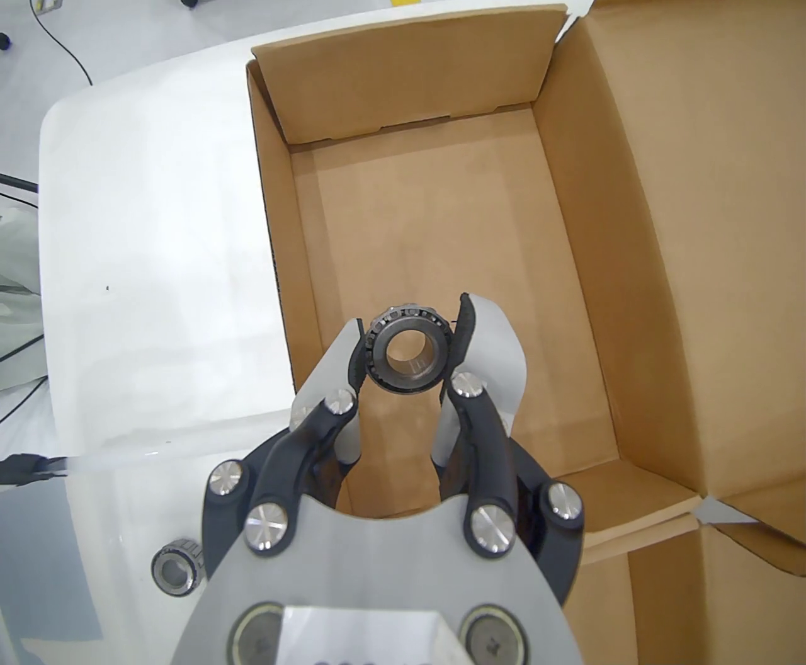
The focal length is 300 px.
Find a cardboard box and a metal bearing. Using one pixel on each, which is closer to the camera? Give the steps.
Cardboard box: at (622, 197), depth ≈ 17.4 cm
Metal bearing: at (420, 373), depth ≈ 12.0 cm
Comparison: 12.0 < 17.4
Answer: metal bearing
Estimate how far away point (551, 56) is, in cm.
20.0
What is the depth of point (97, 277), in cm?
23.6
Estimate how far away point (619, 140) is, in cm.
16.8
